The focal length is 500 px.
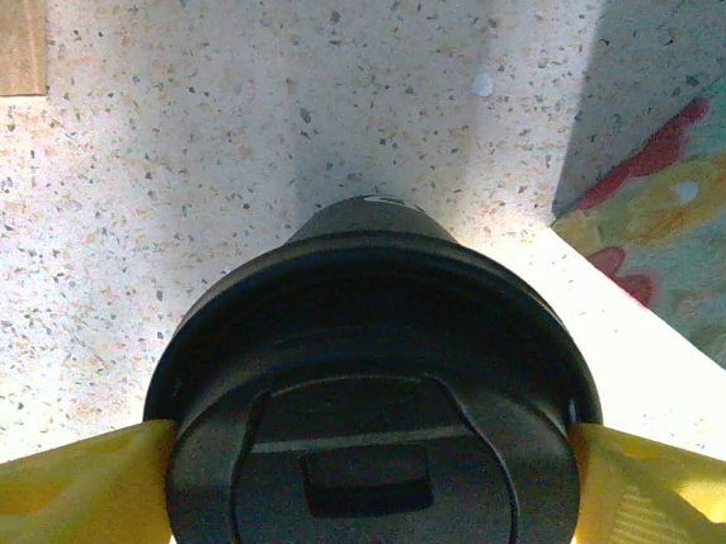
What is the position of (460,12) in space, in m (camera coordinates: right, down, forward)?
(0.033, -0.088, 0.165)

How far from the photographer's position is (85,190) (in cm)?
18.9

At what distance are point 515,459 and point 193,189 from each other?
15.4 centimetres

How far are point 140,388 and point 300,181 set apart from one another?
0.393ft

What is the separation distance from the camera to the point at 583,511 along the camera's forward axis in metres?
0.085

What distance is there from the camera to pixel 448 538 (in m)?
0.083

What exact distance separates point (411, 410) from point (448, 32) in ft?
0.459

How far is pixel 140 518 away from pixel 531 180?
162 millimetres

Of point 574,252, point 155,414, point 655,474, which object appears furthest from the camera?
point 574,252

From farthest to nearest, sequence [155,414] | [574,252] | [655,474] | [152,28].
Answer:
1. [574,252]
2. [152,28]
3. [155,414]
4. [655,474]

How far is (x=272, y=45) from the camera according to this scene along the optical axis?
0.556 ft

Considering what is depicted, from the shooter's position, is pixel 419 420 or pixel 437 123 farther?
pixel 437 123

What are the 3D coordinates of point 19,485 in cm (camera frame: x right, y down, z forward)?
(-4.9, 3.1, 7.1)

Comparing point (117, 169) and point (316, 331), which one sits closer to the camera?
point (316, 331)

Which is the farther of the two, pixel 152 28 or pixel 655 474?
pixel 152 28

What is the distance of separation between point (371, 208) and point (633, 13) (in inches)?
4.43

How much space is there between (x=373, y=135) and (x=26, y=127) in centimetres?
12.9

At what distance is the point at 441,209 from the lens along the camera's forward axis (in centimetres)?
18.9

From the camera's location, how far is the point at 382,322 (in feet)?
0.254

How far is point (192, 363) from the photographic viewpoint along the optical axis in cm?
8.9

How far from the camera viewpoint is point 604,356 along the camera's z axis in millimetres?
209

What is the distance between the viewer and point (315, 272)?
0.272ft

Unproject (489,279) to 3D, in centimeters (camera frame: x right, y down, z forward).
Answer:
(2.1, 0.1, 8.4)
